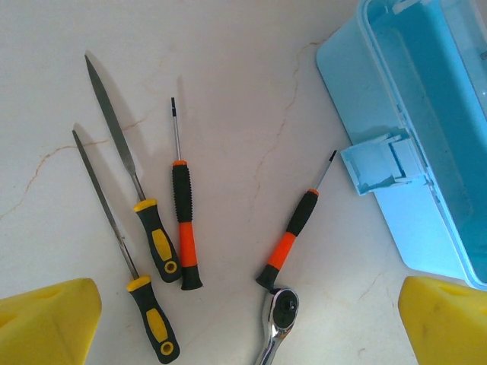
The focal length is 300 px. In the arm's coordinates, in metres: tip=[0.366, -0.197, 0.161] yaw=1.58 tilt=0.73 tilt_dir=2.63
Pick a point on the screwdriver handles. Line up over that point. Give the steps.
Screwdriver handles: at (186, 228)
Where the gripper would land: (173, 260)
Error right in the image ~ 0.008 m
Error up in the image ~ 0.023 m
Image right, in the arm's axes = (cos(yaw), sin(yaw)) = (cos(1.58), sin(1.58)) = (-0.009, 1.000)
Image up, in the arm's axes = (-sin(yaw), cos(yaw)) = (-1.000, -0.009)
Move = error right * image right + error up * image up = 0.008 * (-0.009, 1.000) + 0.023 * (-1.000, -0.009) = (-0.023, 0.008) m
New position = tip + move = (0.366, -0.197) + (-0.023, 0.008) = (0.343, -0.189) m
Distance to move = sqrt((-0.023)**2 + 0.008**2) = 0.024 m
Already lined up (within 0.02 m)? 0.024 >= 0.02, so no
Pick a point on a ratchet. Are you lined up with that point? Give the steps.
Ratchet: at (277, 315)
Where the gripper would land: (173, 260)
Error right in the image ~ 0.081 m
Error up in the image ~ -0.045 m
Image right, in the arm's axes = (cos(yaw), sin(yaw)) = (cos(1.58), sin(1.58)) = (-0.009, 1.000)
Image up, in the arm's axes = (-sin(yaw), cos(yaw)) = (-1.000, -0.009)
Move = error right * image right + error up * image up = 0.081 * (-0.009, 1.000) + (-0.045) * (-1.000, -0.009) = (0.044, 0.081) m
New position = tip + move = (0.366, -0.197) + (0.044, 0.081) = (0.410, -0.116) m
Distance to move = sqrt(0.044**2 + 0.081**2) = 0.092 m
Lined up (within 0.02 m)? 0.092 >= 0.02, so no
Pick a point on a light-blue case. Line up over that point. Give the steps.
Light-blue case: at (357, 92)
Where the gripper would land: (173, 260)
Error right in the image ~ 0.150 m
Error up in the image ~ 0.141 m
Image right, in the arm's axes = (cos(yaw), sin(yaw)) = (cos(1.58), sin(1.58)) = (-0.009, 1.000)
Image up, in the arm's axes = (-sin(yaw), cos(yaw)) = (-1.000, -0.009)
Move = error right * image right + error up * image up = 0.150 * (-0.009, 1.000) + 0.141 * (-1.000, -0.009) = (-0.142, 0.149) m
New position = tip + move = (0.366, -0.197) + (-0.142, 0.149) = (0.224, -0.048) m
Distance to move = sqrt((-0.142)**2 + 0.149**2) = 0.206 m
Already lined up (within 0.02 m)? 0.206 >= 0.02, so no
